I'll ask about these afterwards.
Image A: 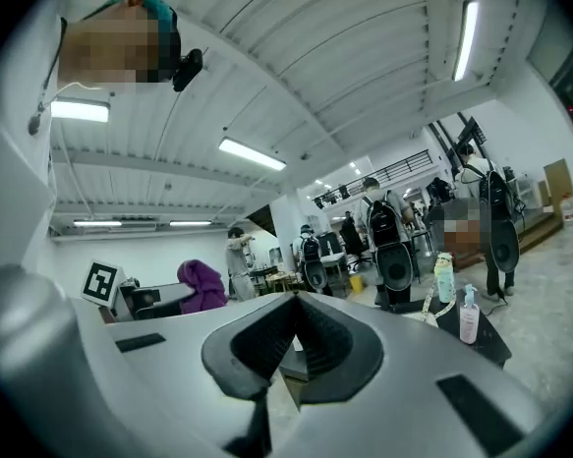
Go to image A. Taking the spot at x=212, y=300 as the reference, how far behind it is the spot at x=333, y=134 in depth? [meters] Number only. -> 2.05
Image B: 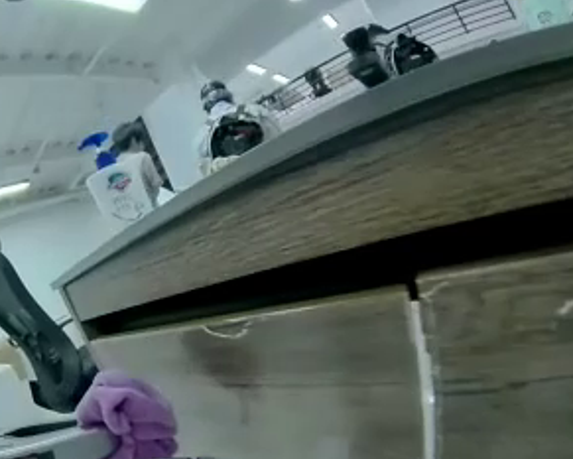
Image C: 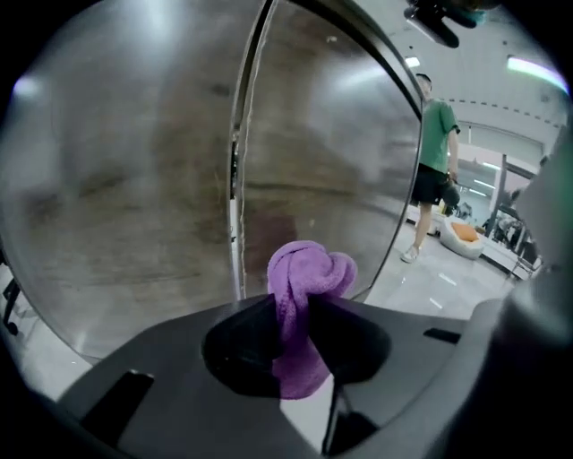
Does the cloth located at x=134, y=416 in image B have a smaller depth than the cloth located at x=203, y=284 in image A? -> yes
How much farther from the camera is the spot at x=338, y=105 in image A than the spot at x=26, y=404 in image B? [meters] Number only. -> 0.76
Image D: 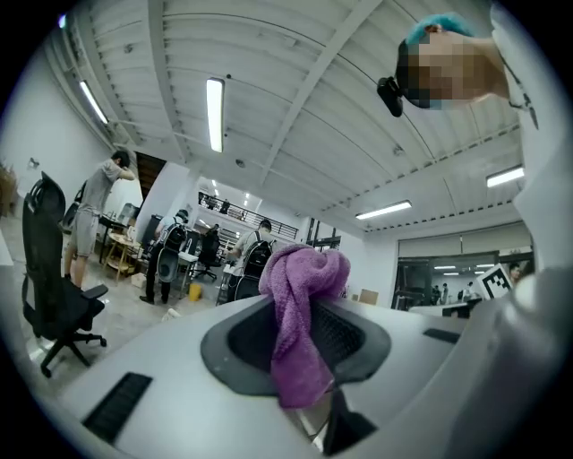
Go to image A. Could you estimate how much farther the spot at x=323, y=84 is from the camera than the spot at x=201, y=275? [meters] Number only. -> 1.03
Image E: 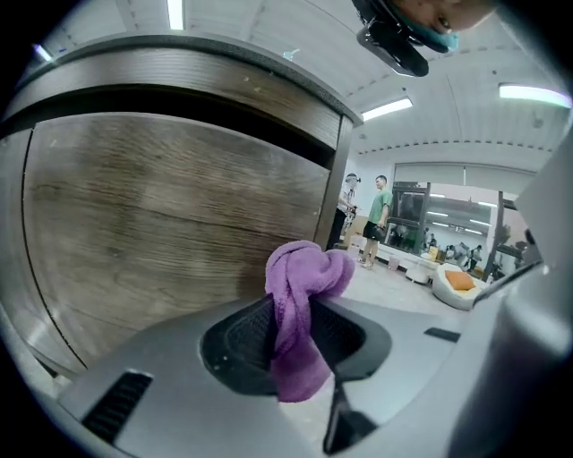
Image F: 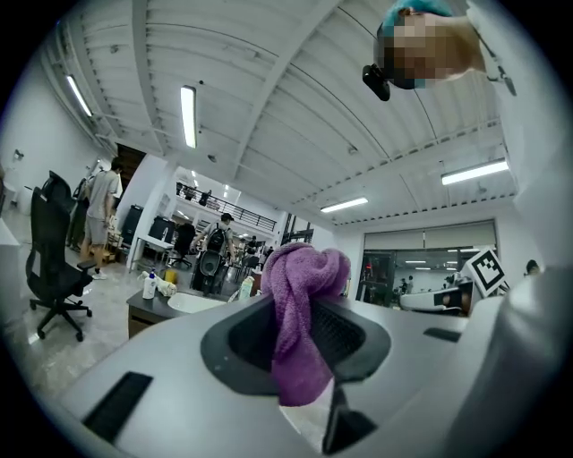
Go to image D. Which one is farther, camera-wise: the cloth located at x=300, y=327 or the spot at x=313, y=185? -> spot at x=313, y=185
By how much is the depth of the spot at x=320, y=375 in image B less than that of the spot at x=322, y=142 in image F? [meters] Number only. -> 1.56
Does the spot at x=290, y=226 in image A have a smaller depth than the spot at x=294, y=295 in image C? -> no
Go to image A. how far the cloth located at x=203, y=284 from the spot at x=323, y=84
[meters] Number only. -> 2.14
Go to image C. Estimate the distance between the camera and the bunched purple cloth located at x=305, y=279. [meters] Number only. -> 0.09
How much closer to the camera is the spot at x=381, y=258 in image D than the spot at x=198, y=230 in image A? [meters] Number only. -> 0.84
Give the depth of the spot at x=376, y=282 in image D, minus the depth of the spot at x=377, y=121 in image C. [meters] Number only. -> 3.32
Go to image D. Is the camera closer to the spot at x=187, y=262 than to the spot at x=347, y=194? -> yes
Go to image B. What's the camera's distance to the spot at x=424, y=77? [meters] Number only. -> 0.13
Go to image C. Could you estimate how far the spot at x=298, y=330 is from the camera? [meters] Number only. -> 0.08
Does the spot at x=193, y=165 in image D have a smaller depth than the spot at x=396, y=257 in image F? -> yes
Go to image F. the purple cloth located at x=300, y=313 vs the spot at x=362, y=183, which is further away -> spot at x=362, y=183
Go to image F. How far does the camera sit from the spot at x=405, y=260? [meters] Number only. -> 2.86
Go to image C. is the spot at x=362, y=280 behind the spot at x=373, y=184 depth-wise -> yes
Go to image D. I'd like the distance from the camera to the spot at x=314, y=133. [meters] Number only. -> 1.58
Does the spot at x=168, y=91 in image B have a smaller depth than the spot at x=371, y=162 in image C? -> no
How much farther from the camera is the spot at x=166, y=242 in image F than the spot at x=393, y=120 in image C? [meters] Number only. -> 2.18
